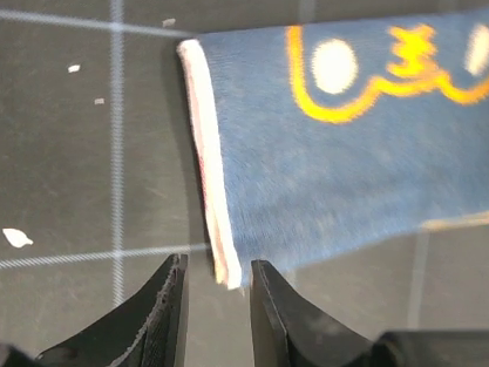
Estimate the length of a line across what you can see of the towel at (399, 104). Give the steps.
Actual span ~ 13.2 cm
Opposite edges: (385, 19), (420, 228)
Span in the image = sqrt((420 - 385)**2 + (228 - 19)**2) = 212 px
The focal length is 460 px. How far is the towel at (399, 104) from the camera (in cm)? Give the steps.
Depth = focal length * actual span / span in the image = 460 * 13.2 / 212 = 28.6 cm
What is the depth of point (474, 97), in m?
0.281
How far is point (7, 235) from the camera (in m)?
0.206
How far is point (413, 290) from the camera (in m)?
0.328
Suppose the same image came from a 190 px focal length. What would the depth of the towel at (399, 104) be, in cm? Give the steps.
Depth = focal length * actual span / span in the image = 190 * 13.2 / 212 = 11.8 cm
